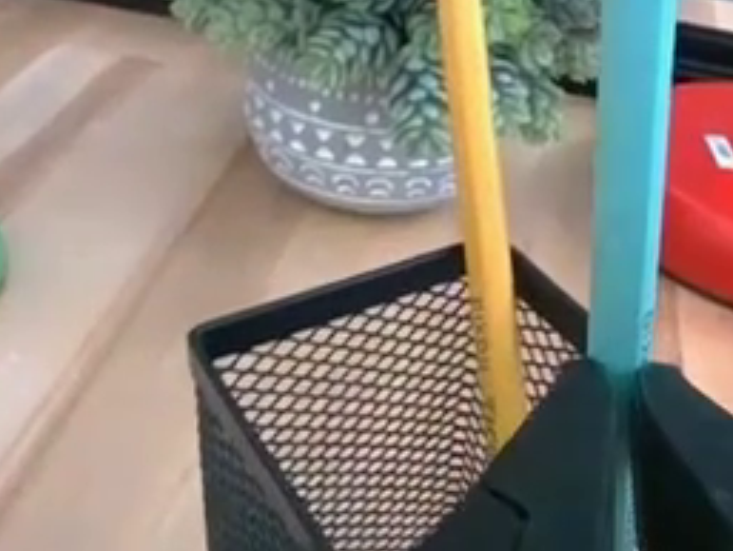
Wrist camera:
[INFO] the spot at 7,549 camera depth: 8.6in.
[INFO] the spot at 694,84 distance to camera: 15.1in.
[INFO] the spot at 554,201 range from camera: 13.7in.
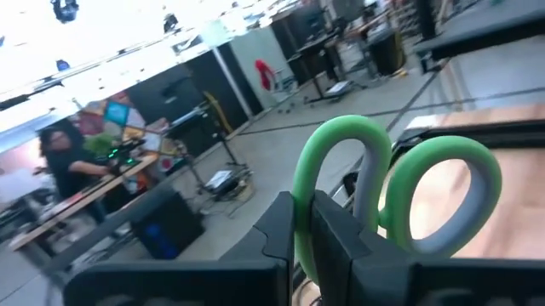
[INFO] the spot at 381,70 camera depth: 143.7in.
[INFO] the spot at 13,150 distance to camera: 88.2in.
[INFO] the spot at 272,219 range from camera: 3.1in.
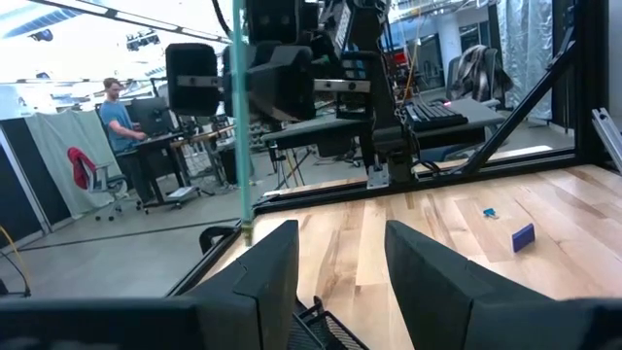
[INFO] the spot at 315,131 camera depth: 40.6in.
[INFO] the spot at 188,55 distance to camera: 10.7in.
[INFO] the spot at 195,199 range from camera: 159.2in.
